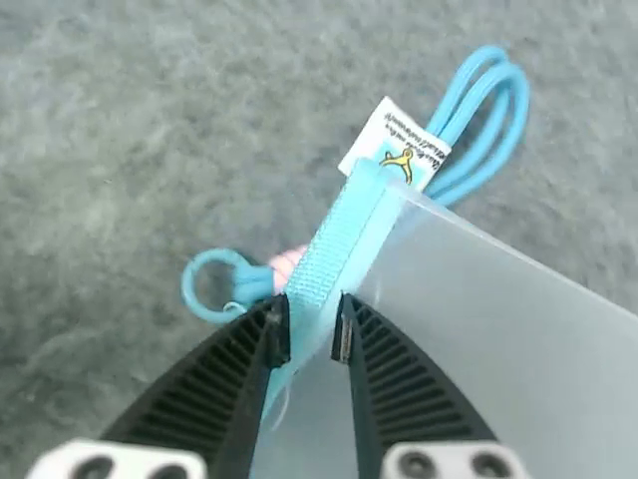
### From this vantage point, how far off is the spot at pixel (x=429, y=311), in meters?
Approx. 0.155 meters

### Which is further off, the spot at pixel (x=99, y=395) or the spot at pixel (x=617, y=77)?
The spot at pixel (x=617, y=77)

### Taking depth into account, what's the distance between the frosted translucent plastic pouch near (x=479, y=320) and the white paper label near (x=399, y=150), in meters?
Approx. 0.066 meters

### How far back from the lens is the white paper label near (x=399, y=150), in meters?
Approx. 0.156 meters

